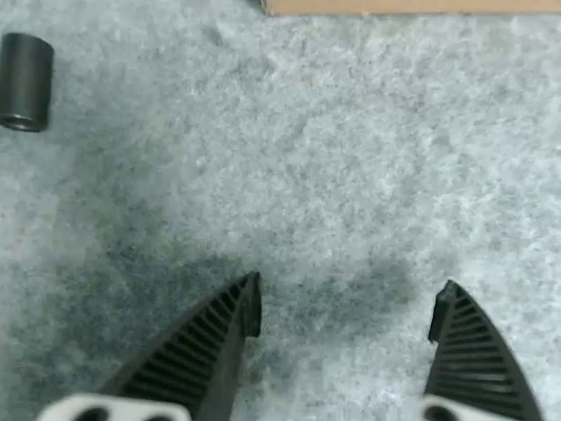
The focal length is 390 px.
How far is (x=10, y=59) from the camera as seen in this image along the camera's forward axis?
15.1 cm

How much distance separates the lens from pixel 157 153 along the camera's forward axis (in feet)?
0.49

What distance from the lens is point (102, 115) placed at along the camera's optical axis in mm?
154

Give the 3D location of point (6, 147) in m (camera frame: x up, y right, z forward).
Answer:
(0.025, -0.111, 0.155)

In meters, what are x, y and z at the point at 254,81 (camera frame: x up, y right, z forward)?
(0.050, -0.014, 0.152)

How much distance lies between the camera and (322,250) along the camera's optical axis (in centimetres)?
13.8

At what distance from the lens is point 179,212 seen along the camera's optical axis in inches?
5.68

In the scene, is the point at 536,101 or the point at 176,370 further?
the point at 536,101

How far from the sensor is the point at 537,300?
0.420 feet

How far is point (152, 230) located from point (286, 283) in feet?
0.17

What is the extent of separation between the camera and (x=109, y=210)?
0.15 metres

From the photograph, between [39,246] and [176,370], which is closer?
[176,370]

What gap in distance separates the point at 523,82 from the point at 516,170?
0.110 ft

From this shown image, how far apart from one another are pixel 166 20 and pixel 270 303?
119mm

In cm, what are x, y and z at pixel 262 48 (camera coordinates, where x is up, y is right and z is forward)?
(6.3, -1.1, 15.5)

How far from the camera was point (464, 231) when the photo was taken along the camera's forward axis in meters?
0.14

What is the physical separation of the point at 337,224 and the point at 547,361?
0.08m

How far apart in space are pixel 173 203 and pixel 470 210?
0.10 m

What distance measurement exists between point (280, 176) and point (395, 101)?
0.05 meters

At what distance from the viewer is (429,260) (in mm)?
134
